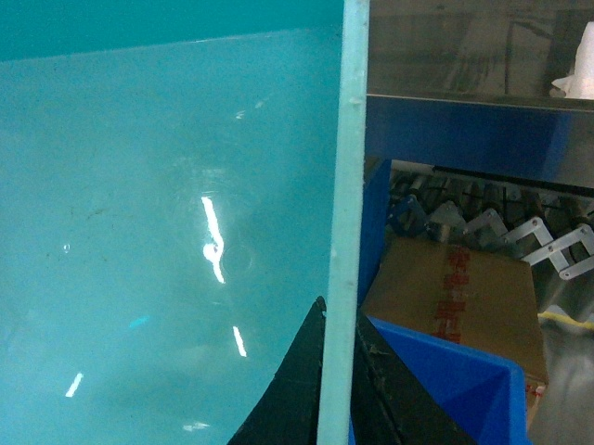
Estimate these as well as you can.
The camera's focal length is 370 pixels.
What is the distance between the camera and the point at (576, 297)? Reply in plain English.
101.9 centimeters.
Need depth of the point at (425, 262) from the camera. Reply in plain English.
The point at (425, 262) sits about 100.5 centimeters away.
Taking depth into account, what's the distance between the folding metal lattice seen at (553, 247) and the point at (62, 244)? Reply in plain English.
Best guess: 113.2 centimeters.
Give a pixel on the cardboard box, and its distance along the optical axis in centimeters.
(455, 297), 87.9 centimeters
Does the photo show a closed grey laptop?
no
